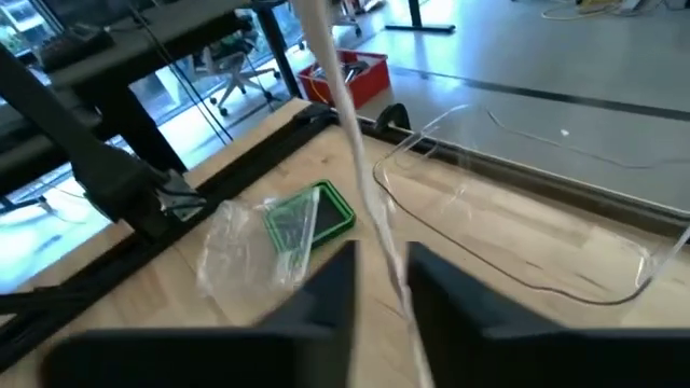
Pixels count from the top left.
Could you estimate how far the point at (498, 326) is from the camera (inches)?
Approximately 2.3 in

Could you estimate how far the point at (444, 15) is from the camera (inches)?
Approximately 131.4 in

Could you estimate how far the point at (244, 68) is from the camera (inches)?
Approximately 122.5 in

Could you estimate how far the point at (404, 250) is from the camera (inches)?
Approximately 16.8 in

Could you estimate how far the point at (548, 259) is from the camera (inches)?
Approximately 14.4 in

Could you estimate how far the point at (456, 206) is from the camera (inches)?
Approximately 17.8 in

